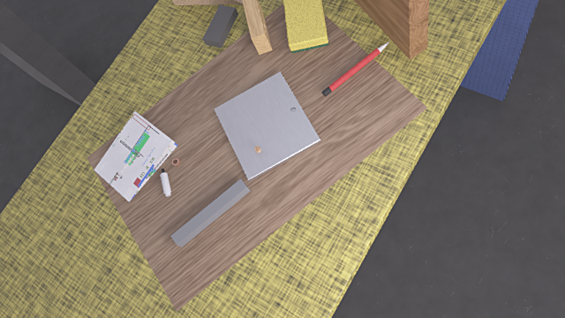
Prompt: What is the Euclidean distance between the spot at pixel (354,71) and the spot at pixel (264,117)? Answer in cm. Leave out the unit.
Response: 17.3

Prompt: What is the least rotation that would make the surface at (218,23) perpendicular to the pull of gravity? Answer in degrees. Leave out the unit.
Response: 0

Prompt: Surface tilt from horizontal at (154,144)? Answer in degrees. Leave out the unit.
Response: 10

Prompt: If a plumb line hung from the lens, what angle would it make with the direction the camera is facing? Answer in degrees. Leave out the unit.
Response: 26

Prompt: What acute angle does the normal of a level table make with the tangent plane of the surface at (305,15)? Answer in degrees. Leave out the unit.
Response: 90

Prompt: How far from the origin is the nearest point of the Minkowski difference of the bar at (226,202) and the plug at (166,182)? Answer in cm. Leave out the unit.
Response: 6.9

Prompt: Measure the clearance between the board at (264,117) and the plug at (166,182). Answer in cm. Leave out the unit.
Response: 12.3

